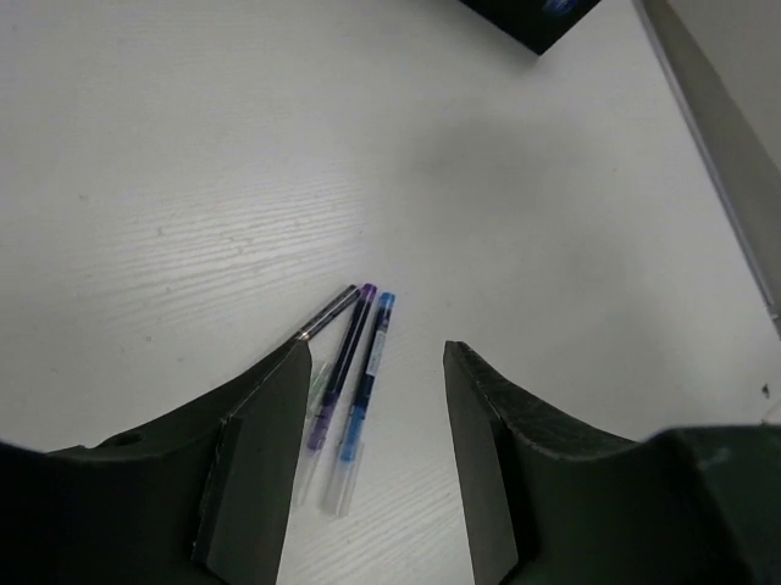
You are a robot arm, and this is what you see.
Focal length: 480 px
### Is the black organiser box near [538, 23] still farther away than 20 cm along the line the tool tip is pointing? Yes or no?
Yes

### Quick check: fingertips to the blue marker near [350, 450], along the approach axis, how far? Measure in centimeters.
2.8 cm

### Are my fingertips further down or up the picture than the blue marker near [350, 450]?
Up

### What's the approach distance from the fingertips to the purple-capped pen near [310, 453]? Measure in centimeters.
2.3 cm

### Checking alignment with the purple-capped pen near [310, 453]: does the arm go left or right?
Left

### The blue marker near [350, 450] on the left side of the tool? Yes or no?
Yes

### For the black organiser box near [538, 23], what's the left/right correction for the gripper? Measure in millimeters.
Right 142 mm

